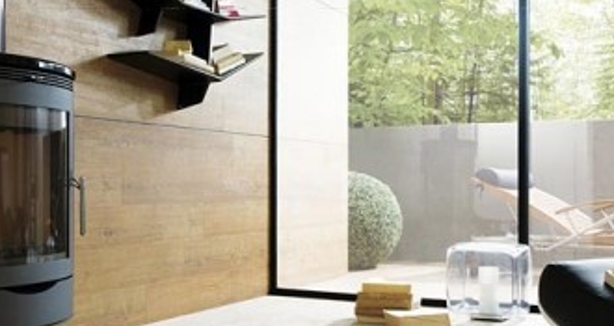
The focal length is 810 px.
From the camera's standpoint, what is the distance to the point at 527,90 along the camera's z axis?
4.34 m

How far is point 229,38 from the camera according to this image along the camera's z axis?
439cm

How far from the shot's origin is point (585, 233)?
426 centimetres

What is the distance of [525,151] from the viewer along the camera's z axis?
14.1 feet

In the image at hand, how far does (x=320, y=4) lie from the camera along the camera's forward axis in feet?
16.5

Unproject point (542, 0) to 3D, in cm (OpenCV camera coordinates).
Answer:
(126, -87, 441)

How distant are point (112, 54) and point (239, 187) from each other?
4.10 feet

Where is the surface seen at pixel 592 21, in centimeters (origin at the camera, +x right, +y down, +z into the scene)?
(151, -74, 433)

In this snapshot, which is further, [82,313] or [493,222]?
[493,222]

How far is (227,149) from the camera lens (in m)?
4.39

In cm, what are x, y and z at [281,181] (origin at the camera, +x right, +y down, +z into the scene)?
(-15, 11, 485)

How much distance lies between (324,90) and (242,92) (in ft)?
2.14

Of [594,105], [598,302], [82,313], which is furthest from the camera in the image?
[594,105]

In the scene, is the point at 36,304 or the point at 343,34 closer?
the point at 36,304

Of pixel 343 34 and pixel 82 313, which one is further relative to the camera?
pixel 343 34

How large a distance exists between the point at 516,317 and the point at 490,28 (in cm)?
158

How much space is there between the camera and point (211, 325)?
12.1 ft

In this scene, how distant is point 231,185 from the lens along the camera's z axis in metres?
4.42

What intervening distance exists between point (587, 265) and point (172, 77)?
2.23 m

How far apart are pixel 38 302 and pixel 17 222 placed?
24cm

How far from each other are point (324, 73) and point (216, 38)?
3.11ft

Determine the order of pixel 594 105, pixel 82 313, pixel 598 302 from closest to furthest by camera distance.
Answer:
pixel 598 302 < pixel 82 313 < pixel 594 105

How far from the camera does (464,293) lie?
165 inches
